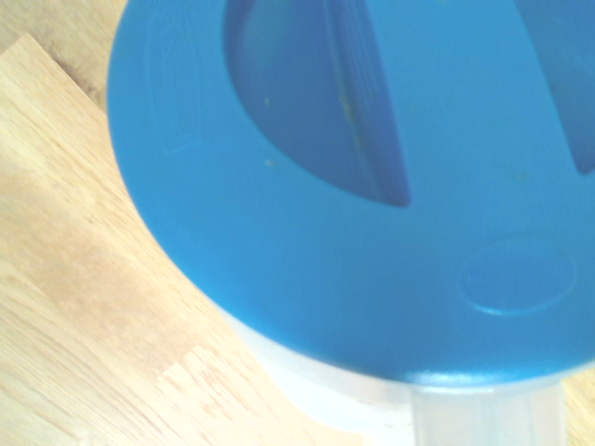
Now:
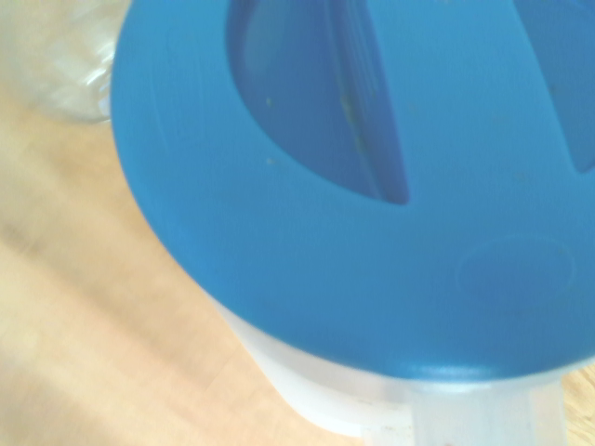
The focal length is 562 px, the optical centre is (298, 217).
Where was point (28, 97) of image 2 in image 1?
out of view
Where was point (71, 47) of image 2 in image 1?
out of view
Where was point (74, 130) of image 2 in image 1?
out of view
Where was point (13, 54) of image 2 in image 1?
out of view
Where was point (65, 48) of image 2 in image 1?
out of view
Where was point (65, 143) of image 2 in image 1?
out of view
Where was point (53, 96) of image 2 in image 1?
out of view
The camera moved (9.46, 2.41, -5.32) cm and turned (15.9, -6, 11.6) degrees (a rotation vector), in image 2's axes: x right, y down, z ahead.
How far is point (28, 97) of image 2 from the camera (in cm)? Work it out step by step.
Same point in image 1: out of view, so can't triangulate
Depth ≈ 38.3 cm
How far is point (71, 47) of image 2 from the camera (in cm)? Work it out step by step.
Same point in image 1: out of view, so can't triangulate
Depth ≈ 38.4 cm
